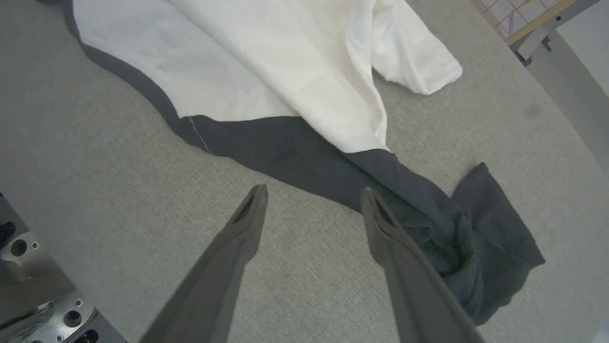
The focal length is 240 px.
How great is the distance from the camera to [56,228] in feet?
0.569

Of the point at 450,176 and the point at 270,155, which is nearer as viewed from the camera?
the point at 270,155

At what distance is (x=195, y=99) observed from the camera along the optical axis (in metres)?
0.189

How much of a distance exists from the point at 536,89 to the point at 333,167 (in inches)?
11.39

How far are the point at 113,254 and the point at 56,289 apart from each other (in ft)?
0.181

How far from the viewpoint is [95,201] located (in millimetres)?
177

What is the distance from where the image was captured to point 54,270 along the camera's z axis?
0.172m

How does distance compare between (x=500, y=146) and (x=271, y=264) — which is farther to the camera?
(x=500, y=146)

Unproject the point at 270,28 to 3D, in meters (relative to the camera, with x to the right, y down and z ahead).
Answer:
(-0.028, -0.122, 0.203)

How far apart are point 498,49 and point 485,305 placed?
287 millimetres

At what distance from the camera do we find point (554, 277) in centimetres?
22.9

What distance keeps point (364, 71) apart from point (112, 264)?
0.869 feet

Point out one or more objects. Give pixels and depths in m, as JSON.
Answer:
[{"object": "stretched-out black sleeve", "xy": [490, 209], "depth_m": 0.227}]

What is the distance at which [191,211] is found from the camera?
0.184m

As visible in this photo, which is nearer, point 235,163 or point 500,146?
point 235,163

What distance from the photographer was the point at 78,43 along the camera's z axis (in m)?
0.181

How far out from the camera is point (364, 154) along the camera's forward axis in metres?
0.207

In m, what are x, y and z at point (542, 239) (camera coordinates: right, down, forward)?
(0.250, 0.074, 0.234)
